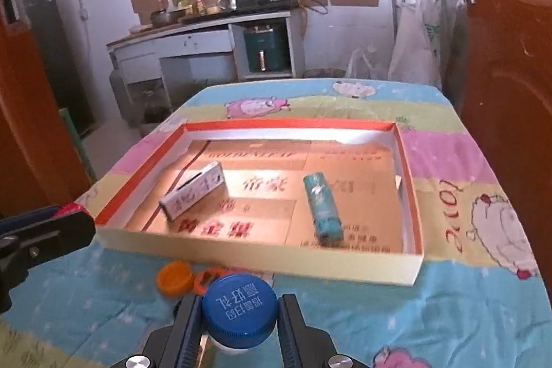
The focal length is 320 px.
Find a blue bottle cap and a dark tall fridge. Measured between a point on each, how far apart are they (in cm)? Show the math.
Blue bottle cap: pixel (241, 305), depth: about 11.7 cm
Dark tall fridge: pixel (41, 2), depth: about 173.7 cm
Offset in the image plane: about 246.0 cm
Depth offset = 173.7 - 11.7 = 162.0 cm
Total distance = sqrt(offset in the image plane^2 + depth offset^2) = sqrt(246.0^2 + 162.0^2) = 294.6 cm
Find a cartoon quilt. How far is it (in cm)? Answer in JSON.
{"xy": [474, 322], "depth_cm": 17.8}
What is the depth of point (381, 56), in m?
1.68
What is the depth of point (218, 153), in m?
0.42
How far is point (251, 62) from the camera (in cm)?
170.4
